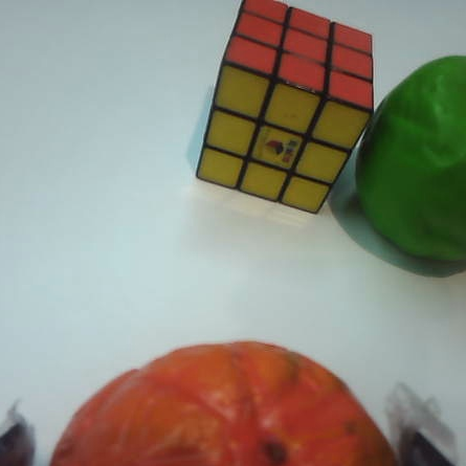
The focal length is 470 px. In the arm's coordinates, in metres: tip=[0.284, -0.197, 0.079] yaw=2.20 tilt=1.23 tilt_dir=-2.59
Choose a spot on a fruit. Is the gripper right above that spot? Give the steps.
Fruit: pixel (228, 424)
Going straight down, the gripper lands at: (210, 442)
Gap right in the image ≈ 0.001 m
Gap up in the image ≈ 0.000 m
Image right, in the arm's axes = (cos(yaw), sin(yaw)) = (cos(2.20), sin(2.20)) = (-0.589, 0.808)
Image up, in the arm's axes = (-sin(yaw), cos(yaw)) = (-0.808, -0.589)
Move = gap right × image right + gap up × image up = 0.001 × (-0.589, 0.808) + 0.000 × (-0.808, -0.589) = (-0.001, 0.001) m
New position = tip + move = (0.284, -0.197) + (-0.001, 0.001) = (0.283, -0.196) m
Length of the move = √((-0.001)² + 0.001²) = 0.001 m
Lined up (within 0.02 m)? 0.001 < 0.02, so yes
